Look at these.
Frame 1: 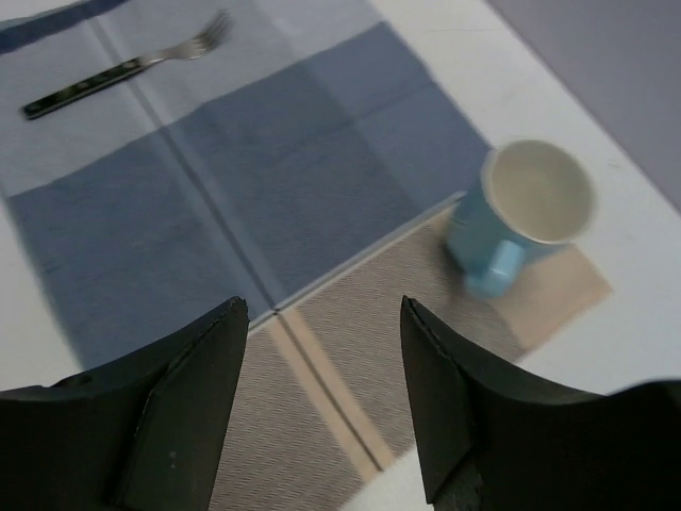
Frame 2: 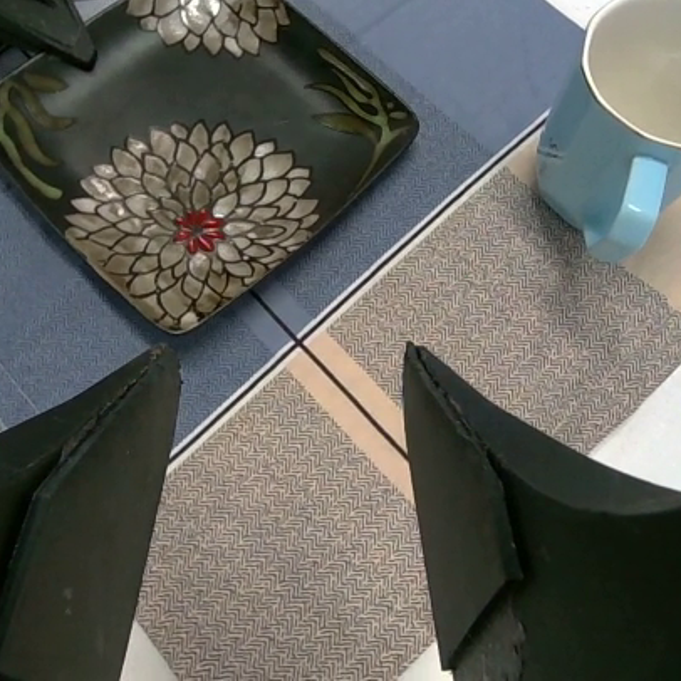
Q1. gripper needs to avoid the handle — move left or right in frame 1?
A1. right

